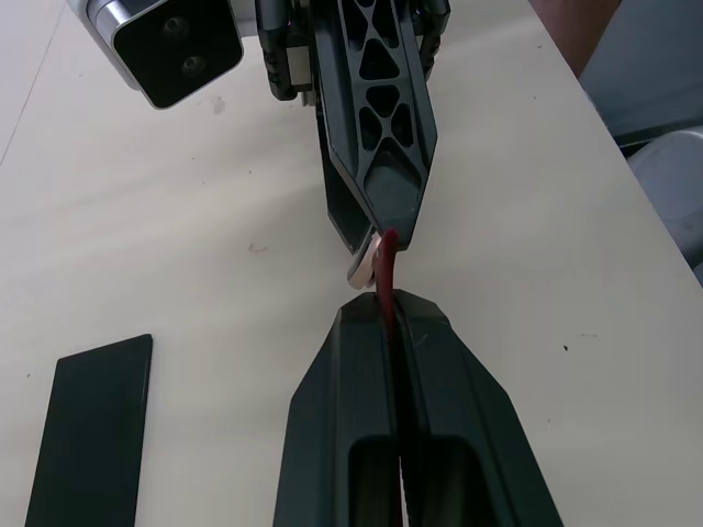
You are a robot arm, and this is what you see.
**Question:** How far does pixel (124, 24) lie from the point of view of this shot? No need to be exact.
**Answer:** 12 cm

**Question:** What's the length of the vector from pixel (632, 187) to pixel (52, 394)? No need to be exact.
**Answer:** 33 cm

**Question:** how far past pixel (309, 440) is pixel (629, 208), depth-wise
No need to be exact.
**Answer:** 13 cm

